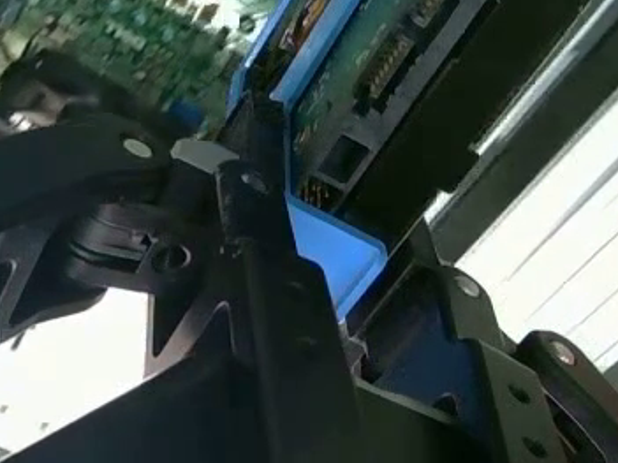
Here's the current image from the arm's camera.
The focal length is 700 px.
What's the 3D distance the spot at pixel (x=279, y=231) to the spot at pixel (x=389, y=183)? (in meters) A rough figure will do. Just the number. 0.04
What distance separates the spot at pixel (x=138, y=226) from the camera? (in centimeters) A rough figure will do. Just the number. 11
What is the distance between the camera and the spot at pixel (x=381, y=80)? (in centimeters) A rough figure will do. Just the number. 13
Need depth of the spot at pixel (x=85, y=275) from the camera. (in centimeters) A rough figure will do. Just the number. 10
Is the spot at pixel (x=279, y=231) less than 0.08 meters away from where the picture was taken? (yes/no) no
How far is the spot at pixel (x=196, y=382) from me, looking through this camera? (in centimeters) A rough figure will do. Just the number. 8
